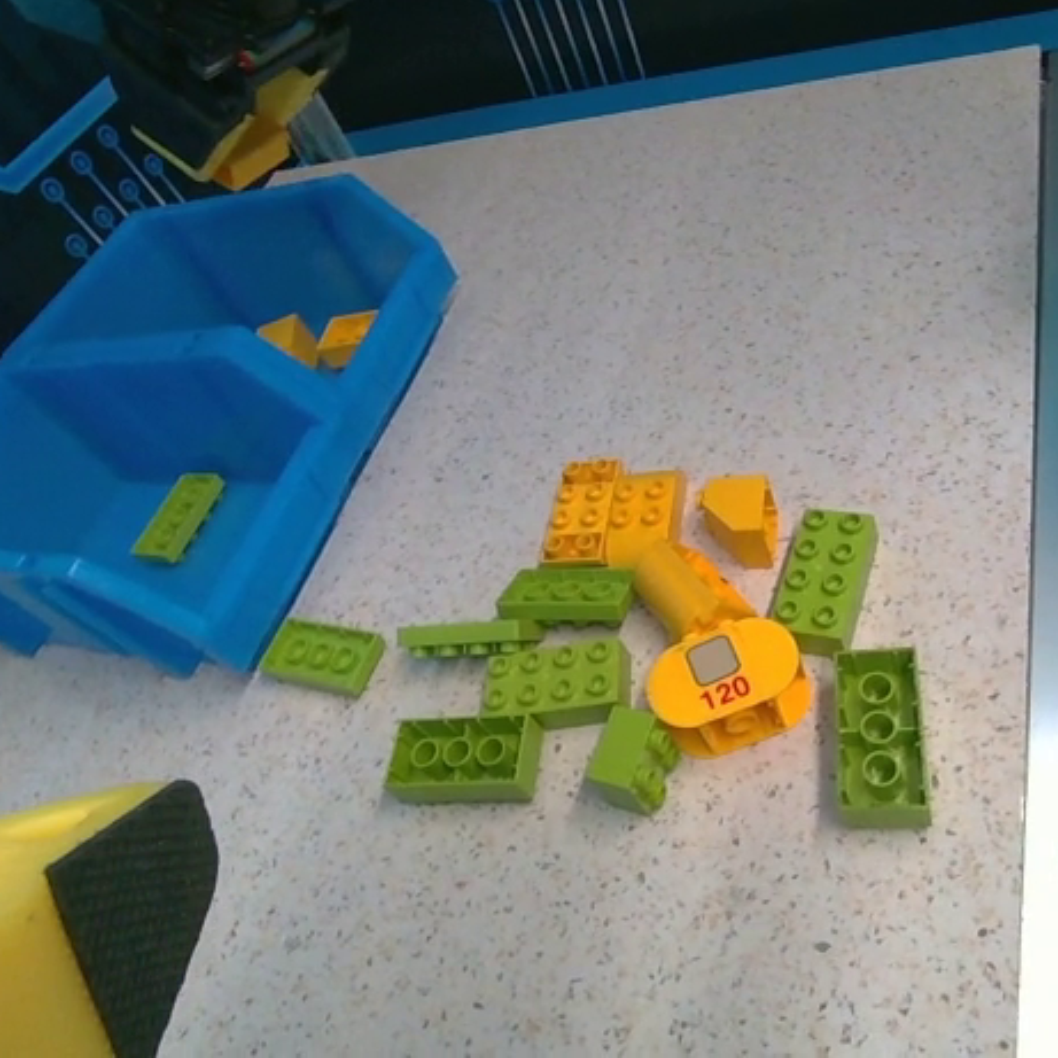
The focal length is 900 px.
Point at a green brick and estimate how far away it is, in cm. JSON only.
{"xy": [446, 758], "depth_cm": 38.3}
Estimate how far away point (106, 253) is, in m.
0.618
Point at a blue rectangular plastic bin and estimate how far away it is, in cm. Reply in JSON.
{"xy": [145, 382], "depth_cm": 51.8}
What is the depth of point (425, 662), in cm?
44.7
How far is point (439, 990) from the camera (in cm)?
34.4
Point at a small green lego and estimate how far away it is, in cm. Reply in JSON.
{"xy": [568, 685], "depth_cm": 38.9}
